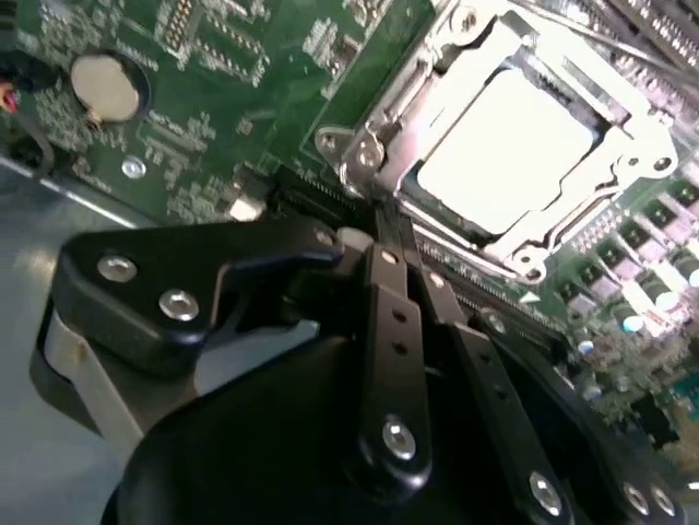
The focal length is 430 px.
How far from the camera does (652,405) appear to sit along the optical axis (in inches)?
8.02

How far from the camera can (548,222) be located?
0.494 feet

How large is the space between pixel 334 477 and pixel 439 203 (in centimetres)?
10.6

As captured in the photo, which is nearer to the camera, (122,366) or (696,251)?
(122,366)

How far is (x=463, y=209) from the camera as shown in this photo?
0.15 m

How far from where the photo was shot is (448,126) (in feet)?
0.43

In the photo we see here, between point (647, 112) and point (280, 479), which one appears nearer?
point (280, 479)

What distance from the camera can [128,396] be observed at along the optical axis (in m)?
0.07

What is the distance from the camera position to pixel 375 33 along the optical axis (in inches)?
4.90

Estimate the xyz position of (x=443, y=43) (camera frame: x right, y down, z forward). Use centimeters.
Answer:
(2.7, -6.0, 12.0)

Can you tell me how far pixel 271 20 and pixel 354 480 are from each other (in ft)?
0.39

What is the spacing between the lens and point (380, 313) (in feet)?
0.30

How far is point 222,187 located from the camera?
0.15 metres

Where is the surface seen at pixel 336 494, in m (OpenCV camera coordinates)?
(-0.002, 0.034, 0.061)

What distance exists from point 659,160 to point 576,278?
0.168ft

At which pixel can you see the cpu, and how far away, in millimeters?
[507, 153], 134 millimeters

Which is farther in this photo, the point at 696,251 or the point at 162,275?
the point at 696,251

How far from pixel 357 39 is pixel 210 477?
11.7 cm
